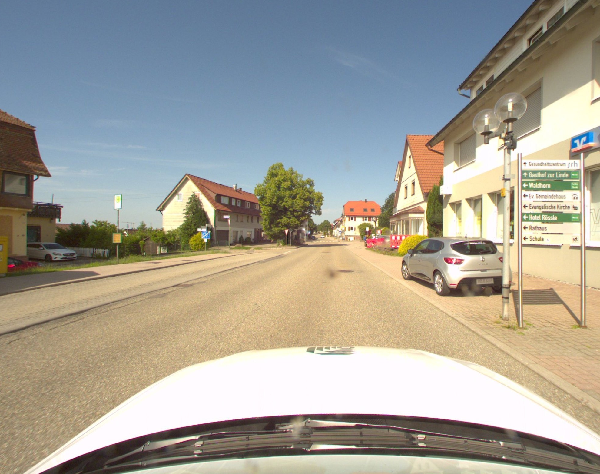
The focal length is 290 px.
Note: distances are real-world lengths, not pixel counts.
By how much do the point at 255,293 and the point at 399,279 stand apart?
190 inches

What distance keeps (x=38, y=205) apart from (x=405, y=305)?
3337 cm

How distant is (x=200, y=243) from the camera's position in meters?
38.2

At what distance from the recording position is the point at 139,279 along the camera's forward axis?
11.1 meters

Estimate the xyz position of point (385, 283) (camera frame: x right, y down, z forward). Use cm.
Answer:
(274, 147, 915)

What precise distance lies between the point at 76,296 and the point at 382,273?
971cm

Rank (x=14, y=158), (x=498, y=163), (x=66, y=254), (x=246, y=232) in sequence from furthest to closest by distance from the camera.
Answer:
(x=246, y=232)
(x=66, y=254)
(x=14, y=158)
(x=498, y=163)

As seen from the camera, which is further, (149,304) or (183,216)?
(183,216)

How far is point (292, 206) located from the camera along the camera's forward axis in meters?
39.9

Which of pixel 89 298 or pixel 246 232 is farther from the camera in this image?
pixel 246 232

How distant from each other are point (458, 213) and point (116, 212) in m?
17.2

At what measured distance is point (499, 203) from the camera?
11.4m

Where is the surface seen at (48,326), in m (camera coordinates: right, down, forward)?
(-4.44, 1.57, 5.68)

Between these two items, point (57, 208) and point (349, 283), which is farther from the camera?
point (57, 208)

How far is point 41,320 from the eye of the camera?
19.8 ft

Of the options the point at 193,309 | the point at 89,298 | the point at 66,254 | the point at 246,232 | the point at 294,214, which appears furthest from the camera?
the point at 246,232

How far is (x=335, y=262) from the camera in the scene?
1714 centimetres

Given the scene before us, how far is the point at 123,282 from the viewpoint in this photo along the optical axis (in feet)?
33.9

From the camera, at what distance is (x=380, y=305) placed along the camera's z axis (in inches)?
249

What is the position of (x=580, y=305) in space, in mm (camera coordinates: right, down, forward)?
(5552, 1343, 5323)

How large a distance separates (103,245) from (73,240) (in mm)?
3533

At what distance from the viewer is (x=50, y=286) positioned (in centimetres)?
931

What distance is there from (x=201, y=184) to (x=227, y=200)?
15.7ft
